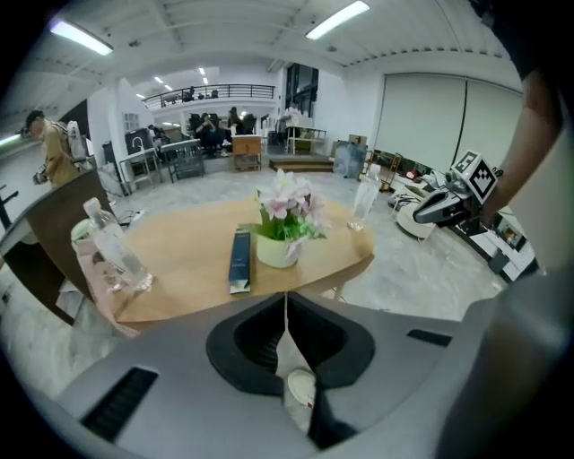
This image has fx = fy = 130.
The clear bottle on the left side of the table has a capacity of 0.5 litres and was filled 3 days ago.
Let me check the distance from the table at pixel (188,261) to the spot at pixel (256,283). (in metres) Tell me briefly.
It's about 0.20 m.
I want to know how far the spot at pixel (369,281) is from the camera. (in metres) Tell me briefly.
0.77 m or so.
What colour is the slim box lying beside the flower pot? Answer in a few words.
Dark blue.
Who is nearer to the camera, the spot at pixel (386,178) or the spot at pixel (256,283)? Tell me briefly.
Looks like the spot at pixel (256,283).
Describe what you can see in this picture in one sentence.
A wide-angle view of a large bright indoor space shows a wooden table holding a potted flower, a slim box and clear bottles, with people and furniture in the background and part of a gripper in the foreground.
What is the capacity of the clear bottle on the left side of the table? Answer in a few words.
0.5 litres.
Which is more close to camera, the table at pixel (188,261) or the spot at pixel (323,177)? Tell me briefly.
It's the table at pixel (188,261).
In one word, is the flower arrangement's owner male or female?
Unknown
